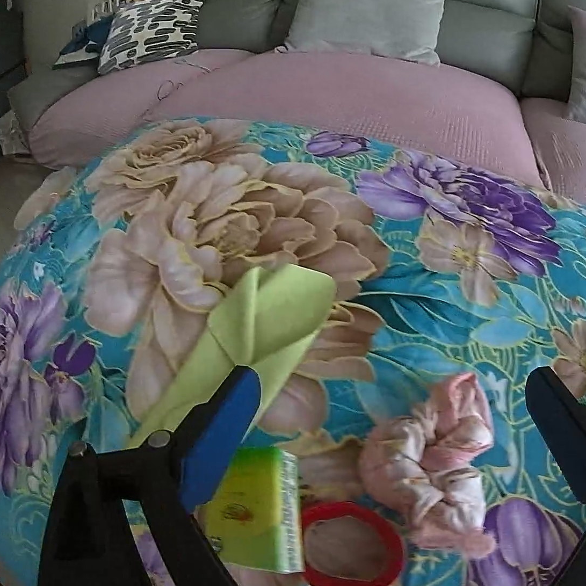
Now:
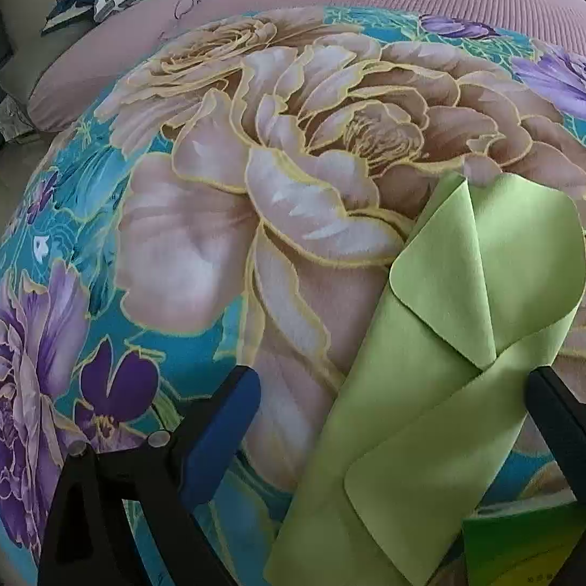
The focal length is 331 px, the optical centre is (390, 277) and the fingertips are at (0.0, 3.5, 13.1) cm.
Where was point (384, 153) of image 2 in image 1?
[231, 250]
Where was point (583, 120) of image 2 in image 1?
[395, 220]
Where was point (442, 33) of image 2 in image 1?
[317, 152]
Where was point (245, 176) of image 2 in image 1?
[159, 255]
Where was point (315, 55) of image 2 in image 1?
[222, 172]
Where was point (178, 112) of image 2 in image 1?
[134, 203]
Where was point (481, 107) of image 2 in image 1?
[309, 217]
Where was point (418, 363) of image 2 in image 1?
[213, 365]
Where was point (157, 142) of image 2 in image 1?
[119, 222]
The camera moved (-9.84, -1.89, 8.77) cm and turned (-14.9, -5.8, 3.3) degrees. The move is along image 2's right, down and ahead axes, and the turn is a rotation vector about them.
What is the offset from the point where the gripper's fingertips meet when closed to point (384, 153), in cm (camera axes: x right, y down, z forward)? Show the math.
In image 1: (231, 250)
Lens distortion: too large to triangulate
Depth by eye: about 14.6 cm
Right of the camera: about -0.3 cm
Down from the camera: about -5.7 cm
Offset = (right, down, depth) - fingertips = (-0.3, -5.7, 14.6) - (0.0, 3.5, 13.1) = (-0.3, -9.2, 1.5) cm
Would closing now pinch that exact spot? no
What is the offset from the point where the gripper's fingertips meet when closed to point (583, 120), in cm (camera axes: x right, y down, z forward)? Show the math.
In image 1: (395, 220)
Lens distortion: too large to triangulate
Depth by eye: about 16.9 cm
Right of the camera: about 12.5 cm
Down from the camera: about -10.1 cm
Offset = (right, down, depth) - fingertips = (12.5, -10.1, 16.9) - (0.0, 3.5, 13.1) = (12.5, -13.6, 3.8) cm
Would closing now pinch that exact spot? no
